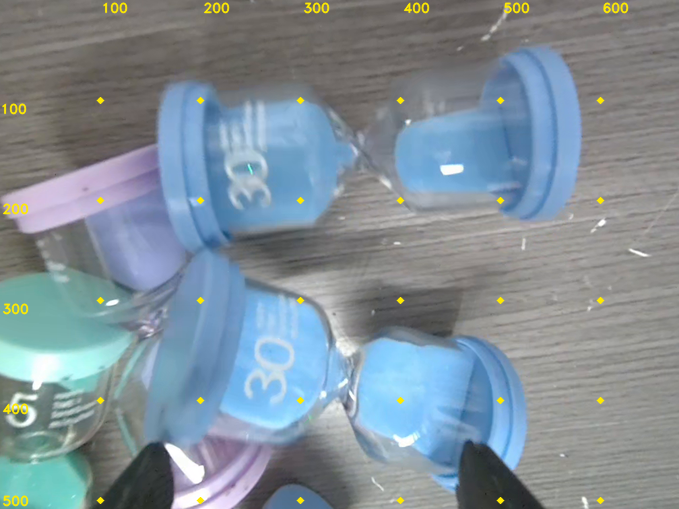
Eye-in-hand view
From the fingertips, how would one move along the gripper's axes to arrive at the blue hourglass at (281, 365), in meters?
Left: 0.014 metres; up: 0.001 metres; forward: 0.024 metres.

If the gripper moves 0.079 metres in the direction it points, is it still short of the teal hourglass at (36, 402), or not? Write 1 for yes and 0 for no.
0

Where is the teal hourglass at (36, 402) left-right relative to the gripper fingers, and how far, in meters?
Left: 0.088 metres.

